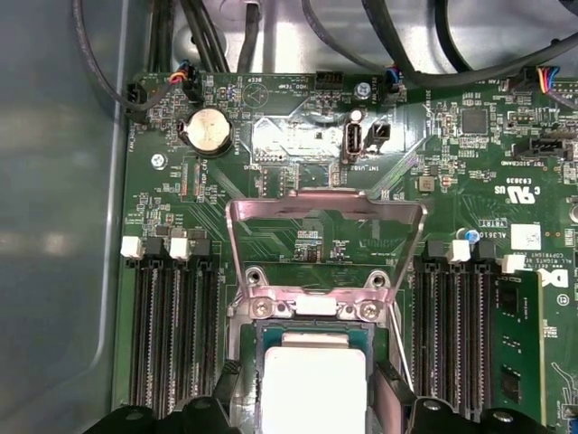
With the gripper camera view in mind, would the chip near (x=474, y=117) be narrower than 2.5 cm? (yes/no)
Yes.
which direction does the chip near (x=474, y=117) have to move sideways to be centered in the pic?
Left.
